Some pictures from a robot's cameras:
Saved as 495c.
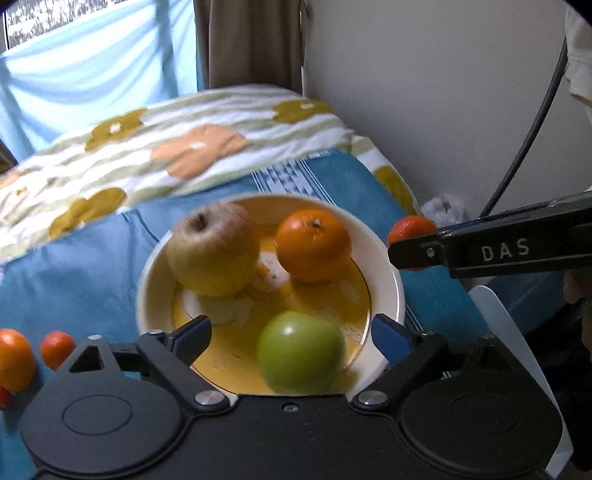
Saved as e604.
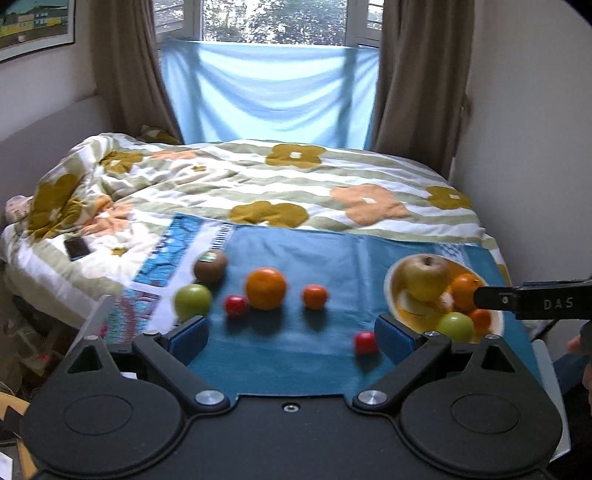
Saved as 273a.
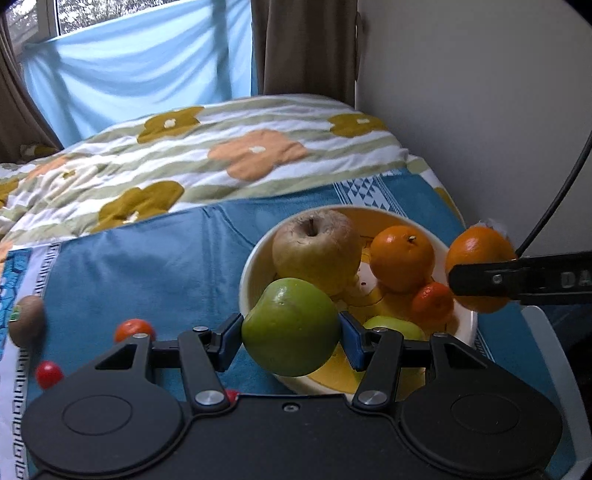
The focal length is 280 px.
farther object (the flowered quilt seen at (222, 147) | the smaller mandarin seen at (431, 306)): flowered quilt
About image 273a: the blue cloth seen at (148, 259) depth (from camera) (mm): 276
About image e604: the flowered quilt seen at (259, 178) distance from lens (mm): 1103
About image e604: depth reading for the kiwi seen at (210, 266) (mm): 388
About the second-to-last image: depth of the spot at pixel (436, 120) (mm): 1281
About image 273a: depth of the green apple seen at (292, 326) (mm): 117
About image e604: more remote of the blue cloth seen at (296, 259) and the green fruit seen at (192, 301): blue cloth
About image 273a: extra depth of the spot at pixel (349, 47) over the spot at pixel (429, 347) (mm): 958
